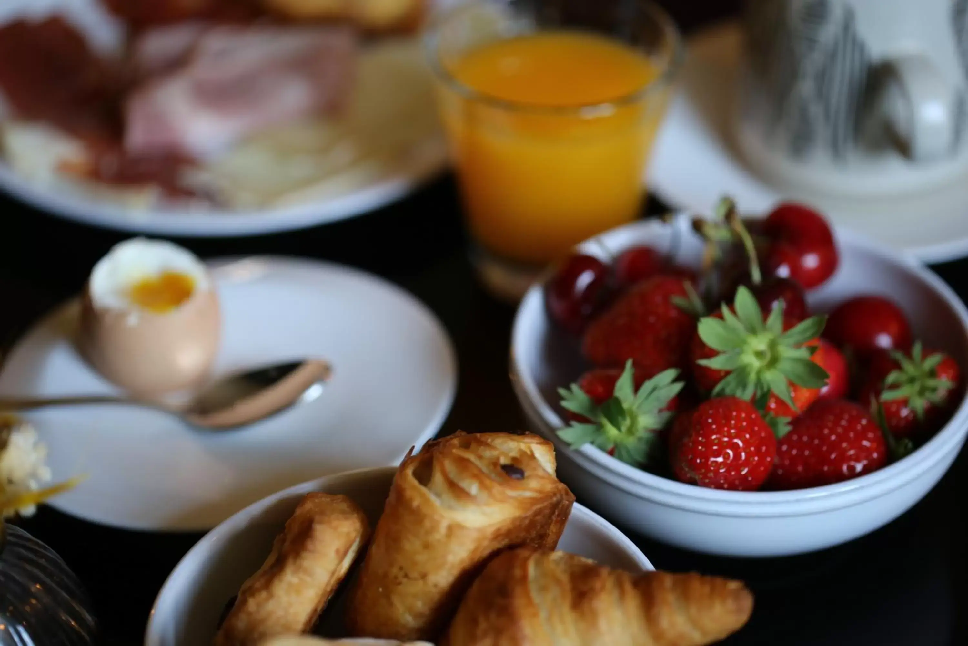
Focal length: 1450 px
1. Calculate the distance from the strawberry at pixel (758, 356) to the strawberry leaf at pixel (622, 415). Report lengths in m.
Approximately 0.039 meters.
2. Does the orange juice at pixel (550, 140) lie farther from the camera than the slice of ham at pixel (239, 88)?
No.
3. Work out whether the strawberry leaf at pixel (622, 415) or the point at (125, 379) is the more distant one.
The point at (125, 379).
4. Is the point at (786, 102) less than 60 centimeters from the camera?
Yes.
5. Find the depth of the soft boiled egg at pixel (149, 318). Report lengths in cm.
Approximately 44.1 centimeters.
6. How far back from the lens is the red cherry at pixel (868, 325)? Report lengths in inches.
Approximately 16.4 inches.
